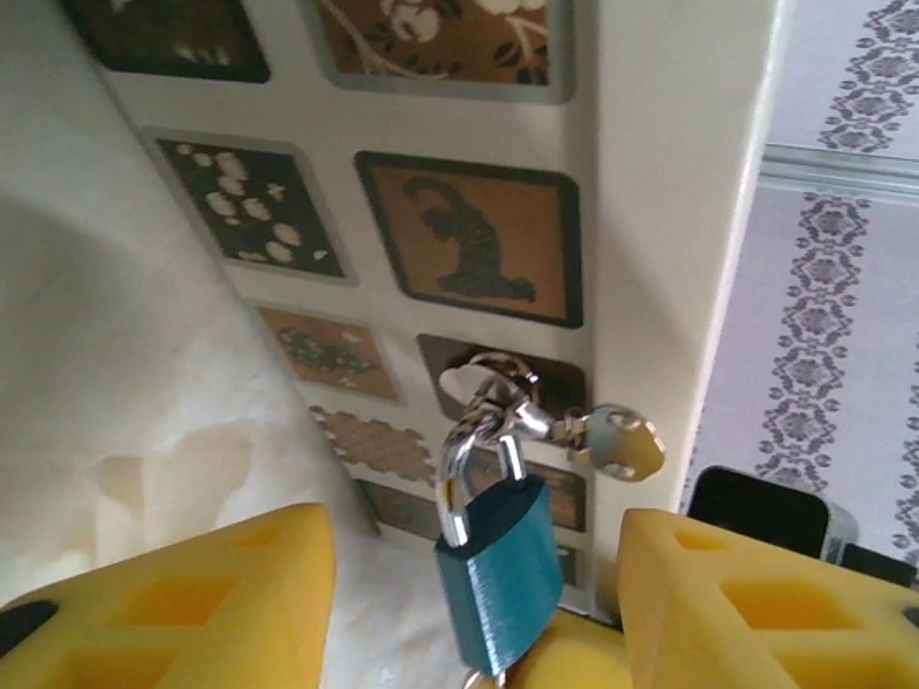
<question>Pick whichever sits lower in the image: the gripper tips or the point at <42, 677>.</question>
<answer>the point at <42, 677></answer>
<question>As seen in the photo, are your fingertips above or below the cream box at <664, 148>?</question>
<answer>below</answer>
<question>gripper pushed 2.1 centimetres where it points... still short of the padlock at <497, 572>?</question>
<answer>no</answer>
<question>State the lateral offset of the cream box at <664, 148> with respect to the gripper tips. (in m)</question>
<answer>0.018 right</answer>
